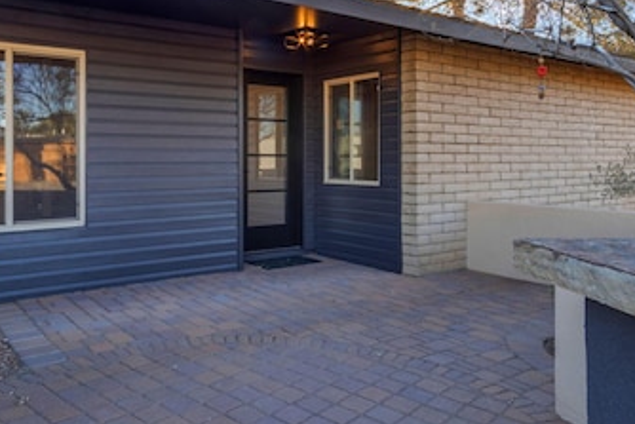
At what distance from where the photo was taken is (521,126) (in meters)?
7.10

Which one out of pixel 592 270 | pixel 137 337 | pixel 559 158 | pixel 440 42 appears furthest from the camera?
pixel 559 158

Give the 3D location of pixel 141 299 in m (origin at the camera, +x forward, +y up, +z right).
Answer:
(4.69, -0.73, -1.51)

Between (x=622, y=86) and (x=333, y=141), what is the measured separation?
4.99 m

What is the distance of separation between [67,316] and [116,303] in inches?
18.4

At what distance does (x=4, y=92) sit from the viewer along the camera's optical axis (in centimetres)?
430

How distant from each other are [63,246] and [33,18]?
1.97 meters

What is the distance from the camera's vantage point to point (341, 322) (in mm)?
4273

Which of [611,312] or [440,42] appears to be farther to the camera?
[440,42]

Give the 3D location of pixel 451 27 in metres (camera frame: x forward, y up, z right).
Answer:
(5.49, 1.84, 1.30)

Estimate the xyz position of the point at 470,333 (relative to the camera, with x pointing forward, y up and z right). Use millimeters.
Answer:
(4151, -826, 1044)

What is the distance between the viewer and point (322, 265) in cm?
625

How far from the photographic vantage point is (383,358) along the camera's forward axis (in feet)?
11.8

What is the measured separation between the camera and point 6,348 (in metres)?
3.47

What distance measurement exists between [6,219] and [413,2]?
4319mm

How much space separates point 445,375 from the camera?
3.39 meters

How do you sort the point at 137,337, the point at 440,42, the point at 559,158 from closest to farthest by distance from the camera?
the point at 137,337
the point at 440,42
the point at 559,158

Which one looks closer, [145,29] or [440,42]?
[145,29]

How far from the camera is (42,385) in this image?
3.03 m

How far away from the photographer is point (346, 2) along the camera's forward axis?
481 centimetres

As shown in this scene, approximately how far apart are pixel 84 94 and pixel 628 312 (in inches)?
176

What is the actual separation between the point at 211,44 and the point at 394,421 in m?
4.03

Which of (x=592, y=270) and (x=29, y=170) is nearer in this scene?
(x=592, y=270)
